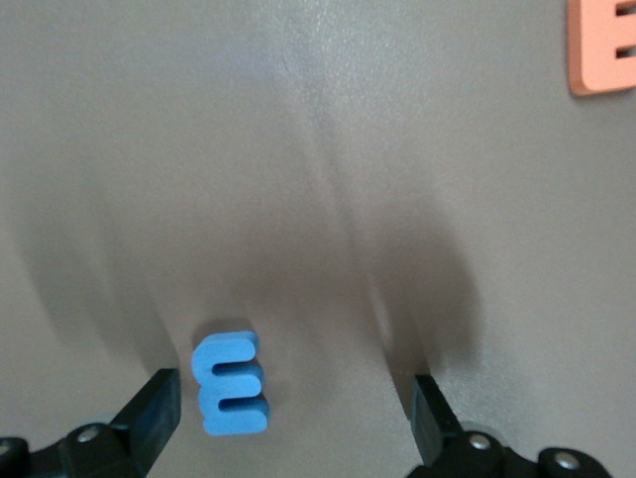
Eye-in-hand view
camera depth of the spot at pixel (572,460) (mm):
92
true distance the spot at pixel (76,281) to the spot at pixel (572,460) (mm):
164
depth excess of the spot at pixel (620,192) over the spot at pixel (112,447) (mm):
28
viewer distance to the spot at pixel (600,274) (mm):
133
